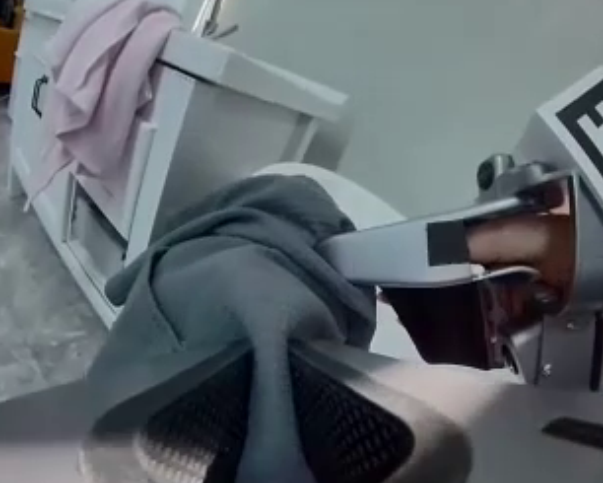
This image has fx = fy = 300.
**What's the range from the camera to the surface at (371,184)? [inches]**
35.3 in

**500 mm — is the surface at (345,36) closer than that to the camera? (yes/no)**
no

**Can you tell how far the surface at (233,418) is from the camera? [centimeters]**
9.6 cm

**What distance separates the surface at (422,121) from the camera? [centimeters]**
79.1 cm

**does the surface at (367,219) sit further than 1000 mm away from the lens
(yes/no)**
no

